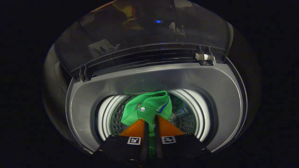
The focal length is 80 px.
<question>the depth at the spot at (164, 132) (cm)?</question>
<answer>8.3 cm or so.</answer>
